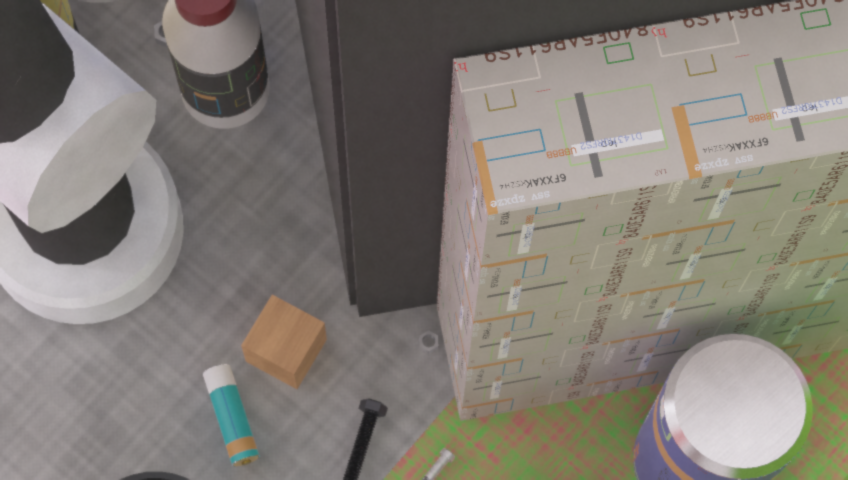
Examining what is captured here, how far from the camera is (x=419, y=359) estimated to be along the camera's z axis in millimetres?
948

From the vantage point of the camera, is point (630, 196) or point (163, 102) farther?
point (163, 102)

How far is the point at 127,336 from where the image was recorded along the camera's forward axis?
0.950m

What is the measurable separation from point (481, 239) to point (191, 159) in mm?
334

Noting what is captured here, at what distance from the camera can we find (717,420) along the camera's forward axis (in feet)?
2.673

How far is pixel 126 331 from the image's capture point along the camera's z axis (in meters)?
0.951

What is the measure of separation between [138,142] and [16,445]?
0.646ft

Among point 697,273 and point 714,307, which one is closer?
point 697,273

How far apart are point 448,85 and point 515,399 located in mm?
262

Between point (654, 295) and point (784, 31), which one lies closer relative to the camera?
point (784, 31)

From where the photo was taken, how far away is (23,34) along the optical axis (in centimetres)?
70.1

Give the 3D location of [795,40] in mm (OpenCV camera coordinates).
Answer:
(135, -72, 671)

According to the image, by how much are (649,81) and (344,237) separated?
0.231 m

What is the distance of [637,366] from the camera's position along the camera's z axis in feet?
2.955

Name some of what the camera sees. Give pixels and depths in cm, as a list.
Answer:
- can [726, 414]: 81.6 cm
- battery [231, 415]: 92.2 cm

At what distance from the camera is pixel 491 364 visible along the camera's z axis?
33.19 inches

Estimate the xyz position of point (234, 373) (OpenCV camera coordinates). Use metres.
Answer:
(-0.097, 0.068, 0.944)

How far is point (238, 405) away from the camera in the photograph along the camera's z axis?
926mm
